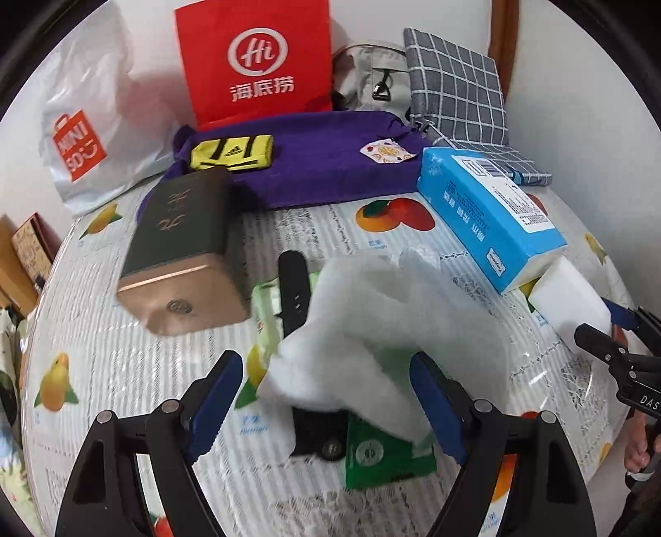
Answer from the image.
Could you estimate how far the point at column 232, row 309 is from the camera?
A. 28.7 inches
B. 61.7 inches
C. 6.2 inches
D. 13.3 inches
C

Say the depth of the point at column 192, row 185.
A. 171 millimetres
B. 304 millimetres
A

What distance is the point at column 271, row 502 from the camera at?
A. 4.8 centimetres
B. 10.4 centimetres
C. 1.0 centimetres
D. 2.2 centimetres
B

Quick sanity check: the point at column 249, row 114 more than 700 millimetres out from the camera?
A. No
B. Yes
A

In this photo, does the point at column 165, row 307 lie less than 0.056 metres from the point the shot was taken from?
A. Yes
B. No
B

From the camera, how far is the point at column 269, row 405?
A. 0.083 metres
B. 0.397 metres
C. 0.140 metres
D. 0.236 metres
C

